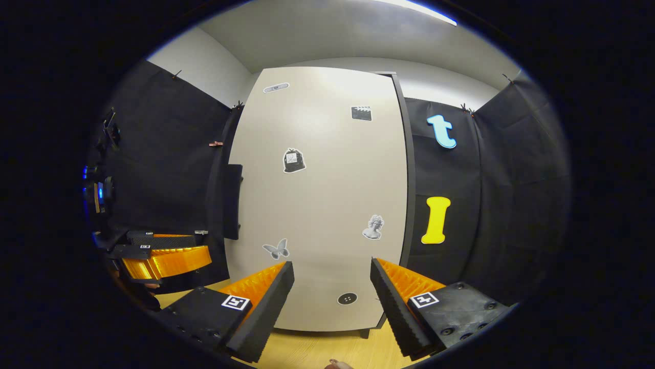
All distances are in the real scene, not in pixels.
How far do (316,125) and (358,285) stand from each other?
0.392 meters

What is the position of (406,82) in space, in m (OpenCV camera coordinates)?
(0.667, -1.029, 1.015)

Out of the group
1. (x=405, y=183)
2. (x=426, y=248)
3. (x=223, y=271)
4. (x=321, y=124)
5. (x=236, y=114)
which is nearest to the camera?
(x=405, y=183)

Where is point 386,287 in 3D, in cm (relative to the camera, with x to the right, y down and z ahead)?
(4.1, 8.0, 9.3)

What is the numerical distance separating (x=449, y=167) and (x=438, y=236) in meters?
0.438

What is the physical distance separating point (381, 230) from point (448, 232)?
725mm

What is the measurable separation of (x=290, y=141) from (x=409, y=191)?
260mm

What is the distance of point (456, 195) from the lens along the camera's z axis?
2.348 ft

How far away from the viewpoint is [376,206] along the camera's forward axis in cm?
29.0

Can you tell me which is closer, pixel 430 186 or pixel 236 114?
pixel 430 186

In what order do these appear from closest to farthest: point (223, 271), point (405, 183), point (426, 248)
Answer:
point (405, 183) < point (426, 248) < point (223, 271)

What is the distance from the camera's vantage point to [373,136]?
0.304 meters

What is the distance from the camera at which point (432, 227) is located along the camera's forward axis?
733 millimetres

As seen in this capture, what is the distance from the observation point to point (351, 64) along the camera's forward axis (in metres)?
1.222

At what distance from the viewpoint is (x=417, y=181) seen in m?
0.782

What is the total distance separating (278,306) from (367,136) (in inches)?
12.96

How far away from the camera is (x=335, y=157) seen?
0.313m

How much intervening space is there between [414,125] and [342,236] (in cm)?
88.2

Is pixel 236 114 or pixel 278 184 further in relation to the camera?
pixel 236 114

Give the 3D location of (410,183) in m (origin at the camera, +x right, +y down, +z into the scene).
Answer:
(0.148, -0.010, 0.272)

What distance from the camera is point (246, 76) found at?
137.1 centimetres

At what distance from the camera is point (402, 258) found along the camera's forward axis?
0.851ft

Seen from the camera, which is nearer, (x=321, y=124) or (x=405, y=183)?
(x=405, y=183)
